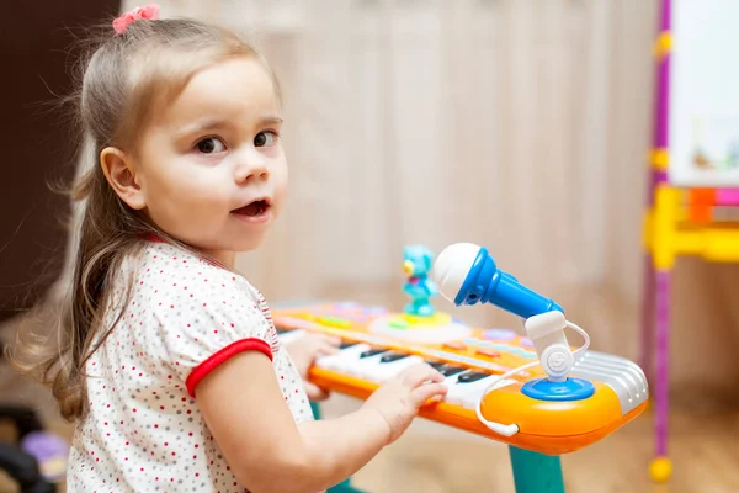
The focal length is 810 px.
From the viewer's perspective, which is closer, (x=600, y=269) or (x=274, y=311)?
(x=274, y=311)

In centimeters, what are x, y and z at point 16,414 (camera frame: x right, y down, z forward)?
(-67, 32, 155)

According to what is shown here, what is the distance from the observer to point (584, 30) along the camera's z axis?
173 cm

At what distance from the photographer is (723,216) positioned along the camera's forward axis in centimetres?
179

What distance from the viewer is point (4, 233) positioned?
1206mm

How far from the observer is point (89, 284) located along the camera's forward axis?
0.76m

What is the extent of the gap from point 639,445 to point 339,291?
0.74 metres

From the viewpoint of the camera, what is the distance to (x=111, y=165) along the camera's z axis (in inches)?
28.1

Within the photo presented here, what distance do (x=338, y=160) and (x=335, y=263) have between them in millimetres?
246

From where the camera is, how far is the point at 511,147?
1764 mm

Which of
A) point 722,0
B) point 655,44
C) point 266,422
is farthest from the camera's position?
point 655,44

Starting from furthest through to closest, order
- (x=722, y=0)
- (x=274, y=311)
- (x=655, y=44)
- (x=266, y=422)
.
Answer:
(x=655, y=44)
(x=722, y=0)
(x=274, y=311)
(x=266, y=422)

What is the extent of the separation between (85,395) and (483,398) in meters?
0.36

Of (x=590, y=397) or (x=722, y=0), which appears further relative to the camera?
(x=722, y=0)

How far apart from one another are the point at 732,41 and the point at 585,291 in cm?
64

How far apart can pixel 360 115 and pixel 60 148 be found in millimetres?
702

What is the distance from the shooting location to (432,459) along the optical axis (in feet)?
5.25

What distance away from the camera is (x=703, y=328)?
1.82 metres

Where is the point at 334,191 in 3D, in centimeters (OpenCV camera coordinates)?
(-8, -12, 182)

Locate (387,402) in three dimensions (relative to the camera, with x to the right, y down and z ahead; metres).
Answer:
(0.02, 0.15, 0.76)

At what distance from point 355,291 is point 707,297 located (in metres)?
0.79

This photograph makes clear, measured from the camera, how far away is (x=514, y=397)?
715 mm

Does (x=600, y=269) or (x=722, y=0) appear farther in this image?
(x=600, y=269)
